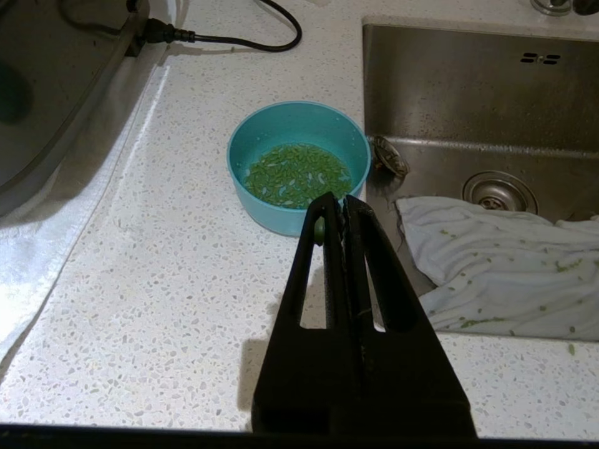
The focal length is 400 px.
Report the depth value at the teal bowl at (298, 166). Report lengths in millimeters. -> 325 millimeters
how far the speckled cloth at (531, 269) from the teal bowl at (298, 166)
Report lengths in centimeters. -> 37.8 centimeters
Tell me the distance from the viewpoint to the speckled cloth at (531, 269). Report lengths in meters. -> 0.520 meters
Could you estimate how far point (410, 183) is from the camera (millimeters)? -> 591 millimeters
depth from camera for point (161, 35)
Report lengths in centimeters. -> 39.9 centimeters
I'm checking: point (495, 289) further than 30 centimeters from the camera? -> yes
